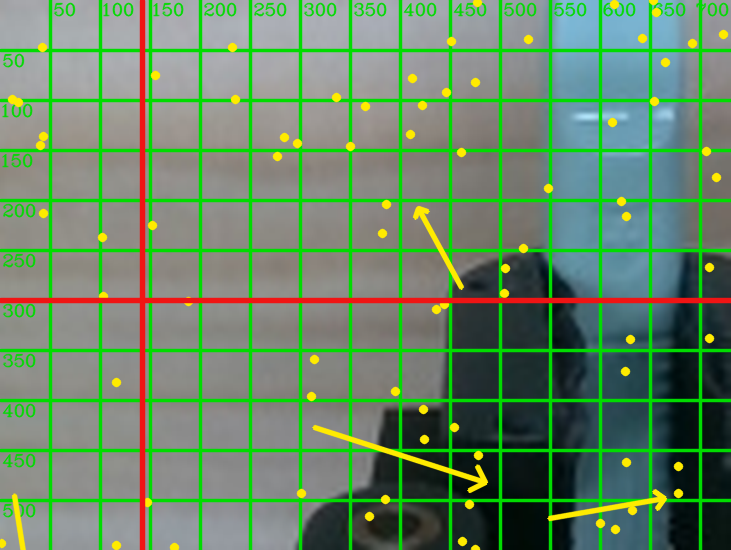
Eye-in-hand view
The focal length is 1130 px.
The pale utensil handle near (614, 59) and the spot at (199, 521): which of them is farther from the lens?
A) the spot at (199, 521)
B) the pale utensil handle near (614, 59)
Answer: A
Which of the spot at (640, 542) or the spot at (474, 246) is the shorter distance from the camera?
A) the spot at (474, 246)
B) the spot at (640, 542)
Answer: B
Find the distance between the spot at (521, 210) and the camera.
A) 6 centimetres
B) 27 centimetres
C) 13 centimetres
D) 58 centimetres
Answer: C
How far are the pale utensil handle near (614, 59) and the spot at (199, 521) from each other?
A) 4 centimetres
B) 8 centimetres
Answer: B
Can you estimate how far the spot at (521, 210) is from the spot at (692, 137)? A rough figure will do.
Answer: 2 centimetres.
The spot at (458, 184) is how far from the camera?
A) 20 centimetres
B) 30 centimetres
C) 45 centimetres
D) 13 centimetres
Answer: D
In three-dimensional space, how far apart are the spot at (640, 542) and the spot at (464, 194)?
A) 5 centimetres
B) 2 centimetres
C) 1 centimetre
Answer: A
